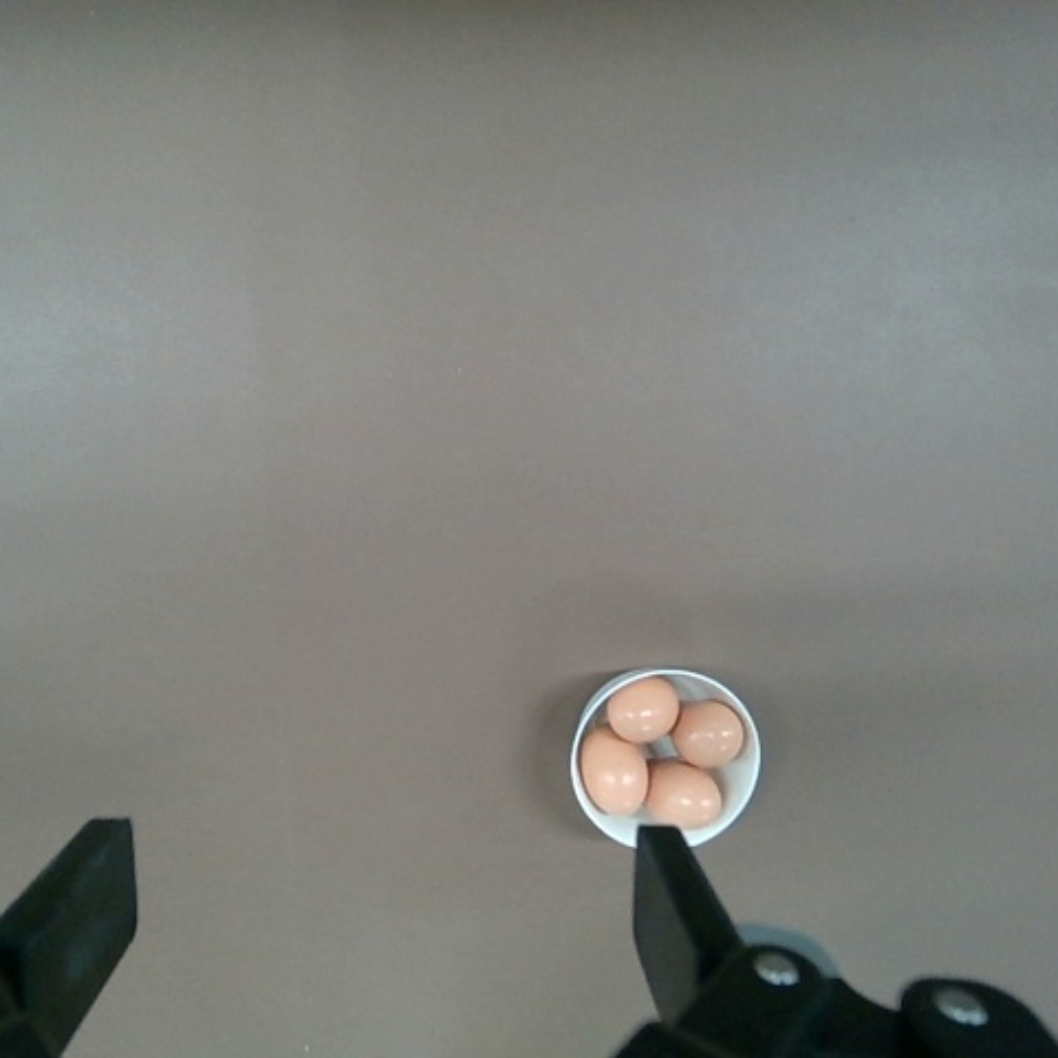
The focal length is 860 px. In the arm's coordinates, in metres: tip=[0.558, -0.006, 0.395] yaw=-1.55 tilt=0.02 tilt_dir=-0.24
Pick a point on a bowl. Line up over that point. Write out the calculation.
Bowl: at (739, 772)
Spot straight below the gripper: (423, 567)
Error right in the picture ≈ 0.195 m
Error up in the picture ≈ -0.127 m
Picture right, in the arm's axes = (cos(yaw), sin(yaw)) = (cos(-1.55), sin(-1.55)) = (0.021, -1.000)
Picture up, in the arm's axes = (-sin(yaw), cos(yaw)) = (1.000, 0.021)
Move = error right * picture right + error up * picture up = 0.195 * (0.021, -1.000) + (-0.127) * (1.000, 0.021) = (-0.123, -0.198) m
Goal = tip + move = (0.558, -0.006) + (-0.123, -0.198) = (0.435, -0.204) m
Length of the move = sqrt((-0.123)^2 + (-0.198)^2) = 0.233 m
Lined up to begin with (within 0.02 m)? 0.233 >= 0.02, so no
